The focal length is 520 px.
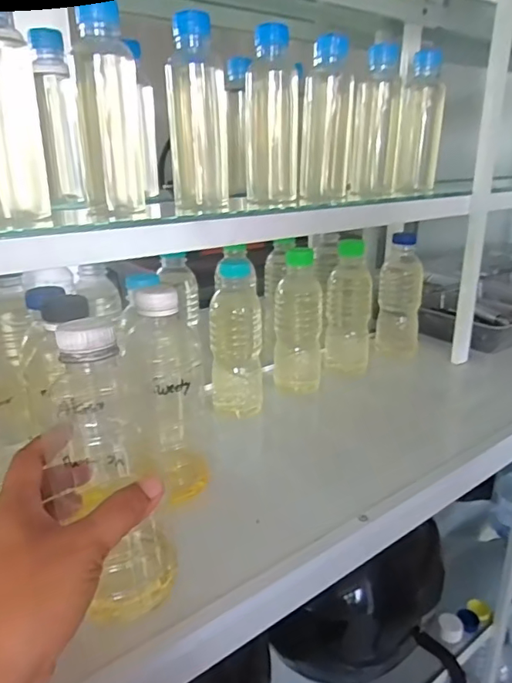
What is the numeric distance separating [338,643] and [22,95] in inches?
26.07

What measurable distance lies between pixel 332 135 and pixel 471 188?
0.203 meters

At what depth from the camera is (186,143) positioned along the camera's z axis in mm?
456

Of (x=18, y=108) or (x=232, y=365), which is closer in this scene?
(x=18, y=108)

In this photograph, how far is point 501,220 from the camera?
124.9 cm

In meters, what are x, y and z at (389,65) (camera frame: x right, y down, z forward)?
(0.141, -0.294, 0.549)

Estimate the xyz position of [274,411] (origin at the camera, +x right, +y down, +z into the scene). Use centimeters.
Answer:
(2.3, 8.8, 65.0)

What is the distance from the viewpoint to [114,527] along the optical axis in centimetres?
26.4

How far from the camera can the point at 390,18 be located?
0.638 m

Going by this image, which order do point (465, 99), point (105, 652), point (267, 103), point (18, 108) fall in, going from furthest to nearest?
point (465, 99)
point (267, 103)
point (18, 108)
point (105, 652)

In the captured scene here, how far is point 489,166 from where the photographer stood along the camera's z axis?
1.981ft

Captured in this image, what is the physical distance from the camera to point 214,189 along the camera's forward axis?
1.547 ft

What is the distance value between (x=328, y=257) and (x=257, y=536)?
465 mm

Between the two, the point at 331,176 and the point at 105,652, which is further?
the point at 331,176

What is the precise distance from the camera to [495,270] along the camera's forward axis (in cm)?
99.6

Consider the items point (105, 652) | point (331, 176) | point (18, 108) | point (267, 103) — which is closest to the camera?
point (105, 652)

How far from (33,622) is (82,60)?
369mm

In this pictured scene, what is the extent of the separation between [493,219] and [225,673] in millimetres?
1172

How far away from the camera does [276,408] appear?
0.652 metres

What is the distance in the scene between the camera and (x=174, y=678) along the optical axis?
33.4cm

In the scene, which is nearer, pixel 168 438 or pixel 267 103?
pixel 168 438

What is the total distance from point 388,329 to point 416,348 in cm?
4.8

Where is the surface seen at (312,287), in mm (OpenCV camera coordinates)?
(64, -62, 587)
